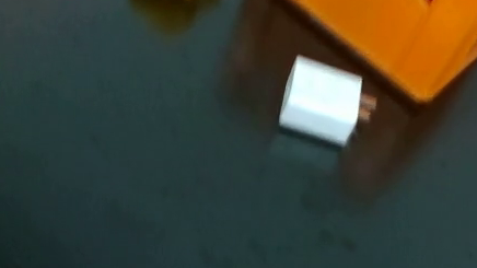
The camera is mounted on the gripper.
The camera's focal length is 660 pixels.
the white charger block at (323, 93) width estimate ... 2.1 in
